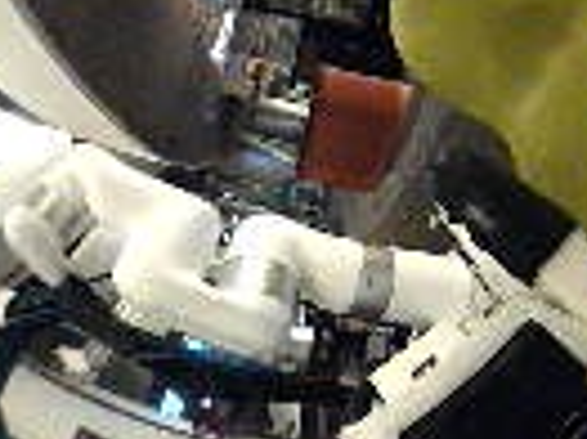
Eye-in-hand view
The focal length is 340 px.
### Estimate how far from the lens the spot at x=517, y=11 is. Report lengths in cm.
approx. 50.6 centimeters

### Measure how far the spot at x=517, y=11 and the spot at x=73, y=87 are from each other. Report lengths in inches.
approx. 98.9 inches

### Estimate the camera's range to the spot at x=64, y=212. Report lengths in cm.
approx. 39.8 centimeters

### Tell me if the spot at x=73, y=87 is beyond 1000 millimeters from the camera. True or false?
true

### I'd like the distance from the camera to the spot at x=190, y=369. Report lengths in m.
approx. 0.367 meters

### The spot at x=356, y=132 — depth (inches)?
approx. 115.3 inches

